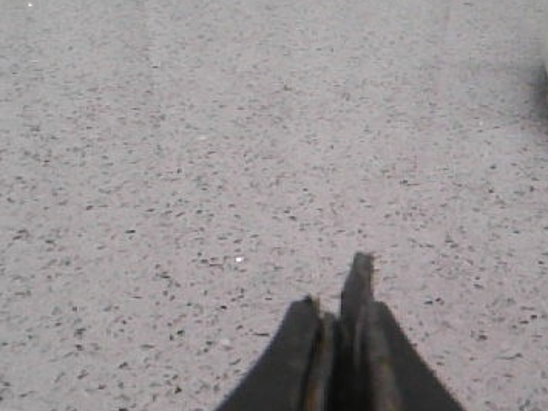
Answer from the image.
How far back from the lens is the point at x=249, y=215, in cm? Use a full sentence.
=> Measured from the camera, the point at x=249, y=215 is 26.6cm away.
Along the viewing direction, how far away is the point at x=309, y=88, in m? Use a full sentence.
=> The depth of the point at x=309, y=88 is 0.365m.
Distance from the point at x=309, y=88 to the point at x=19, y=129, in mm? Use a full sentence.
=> distance from the point at x=19, y=129 to the point at x=309, y=88 is roughly 131mm
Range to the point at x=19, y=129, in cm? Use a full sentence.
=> The camera sees the point at x=19, y=129 at a depth of 32.0cm.
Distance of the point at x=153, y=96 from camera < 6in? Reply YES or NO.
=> NO.
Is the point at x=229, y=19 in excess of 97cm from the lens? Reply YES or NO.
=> NO.
